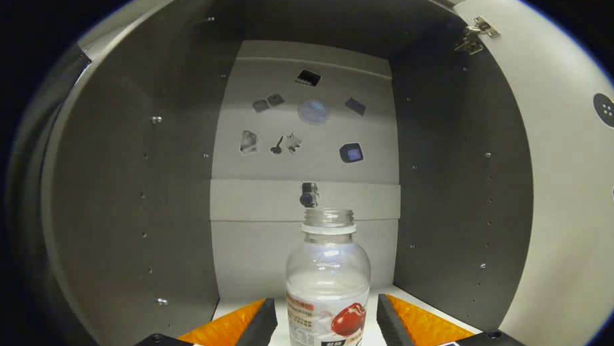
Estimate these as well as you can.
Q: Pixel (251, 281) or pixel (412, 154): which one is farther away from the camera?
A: Pixel (412, 154) is deeper.
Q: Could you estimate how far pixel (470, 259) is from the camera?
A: Somewhere near 0.209 m.
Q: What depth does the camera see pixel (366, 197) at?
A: Close to 0.387 m.
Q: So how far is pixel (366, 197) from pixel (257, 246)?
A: 0.220 m or so.
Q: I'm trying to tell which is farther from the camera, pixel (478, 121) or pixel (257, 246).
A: I'd go with pixel (257, 246).
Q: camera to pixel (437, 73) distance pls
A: That's 0.305 m.
